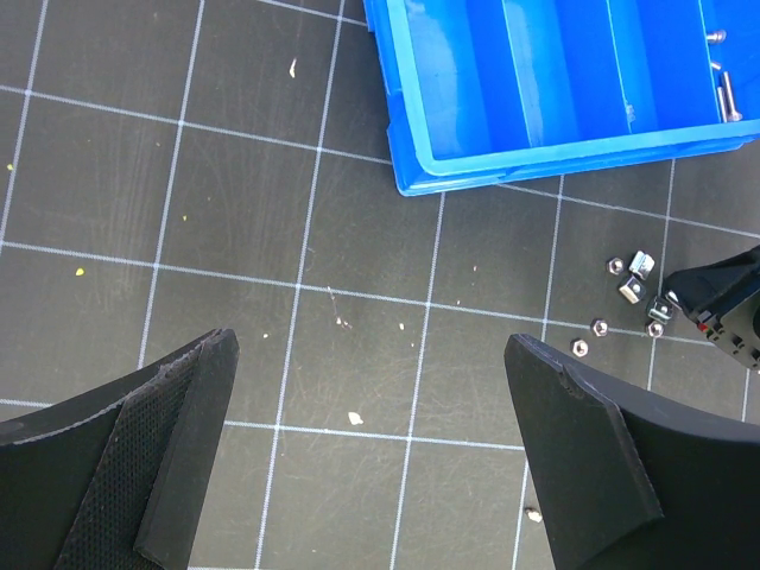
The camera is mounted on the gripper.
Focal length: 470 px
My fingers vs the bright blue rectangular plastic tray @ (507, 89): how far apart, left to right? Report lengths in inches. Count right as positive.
+3.9
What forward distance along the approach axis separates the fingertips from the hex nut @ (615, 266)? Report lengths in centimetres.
19.2
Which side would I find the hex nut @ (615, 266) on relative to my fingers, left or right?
right
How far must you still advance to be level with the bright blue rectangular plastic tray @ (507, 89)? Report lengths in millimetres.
252
